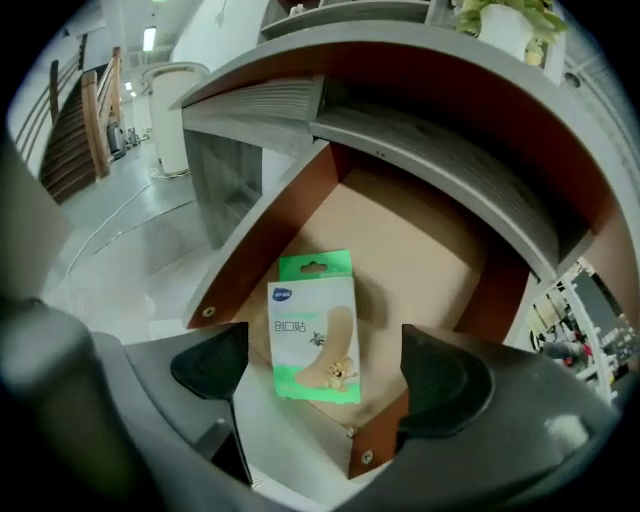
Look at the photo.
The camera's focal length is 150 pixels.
- What's the distance from my viewpoint to pixel (x=395, y=217)?
(a) 14 centimeters
(b) 32 centimeters
(c) 153 centimeters
(d) 70 centimeters
- a
- Estimate the distance from the camera to the open brown drawer at (x=420, y=240).
(a) 8 centimeters
(b) 13 centimeters
- b
- How far is pixel (x=395, y=217) to the open brown drawer at (x=420, y=240)?
(a) 5 centimeters
(b) 3 centimeters
- b
- Pixel (x=292, y=285) from pixel (x=198, y=233), distance?
(a) 81 centimeters
(b) 21 centimeters
(c) 41 centimeters
(d) 11 centimeters
- a
- Give the depth of pixel (x=308, y=236) relative to the camera.
(a) 27 centimeters
(b) 5 centimeters
(c) 15 centimeters
(d) 9 centimeters
- c
